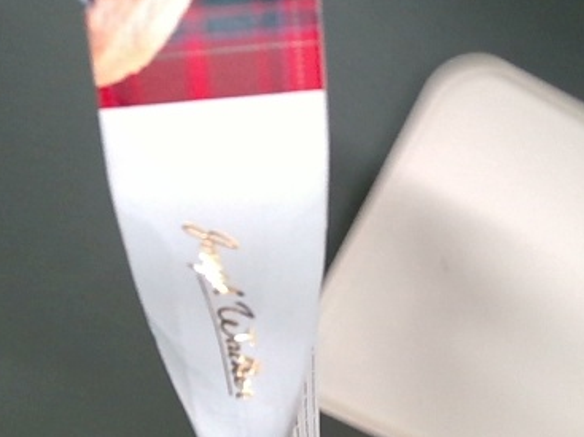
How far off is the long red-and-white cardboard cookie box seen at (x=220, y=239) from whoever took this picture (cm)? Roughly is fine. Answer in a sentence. Looking through the camera, the long red-and-white cardboard cookie box seen at (x=220, y=239) is about 11 cm away.
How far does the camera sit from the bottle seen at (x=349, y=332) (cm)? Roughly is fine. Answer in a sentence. I can't spot any bottle.
